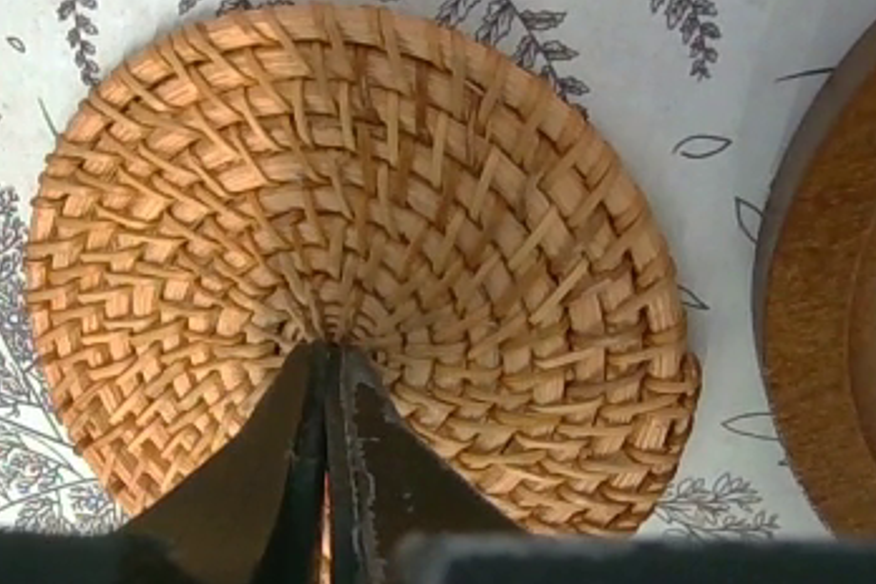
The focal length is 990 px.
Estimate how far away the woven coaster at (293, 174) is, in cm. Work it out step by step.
Physical size ~ 10.0 cm
Edge pixels: (31, 248), (672, 280)
Size in pixels = sqrt((672 - 31)**2 + (280 - 248)**2) = 642 px
Distance = focal length * physical size / size in pixels = 990 * 10.0 / 642 = 15.4 cm
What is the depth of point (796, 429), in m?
0.127
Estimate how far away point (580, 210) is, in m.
0.133
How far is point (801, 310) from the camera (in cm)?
12.3
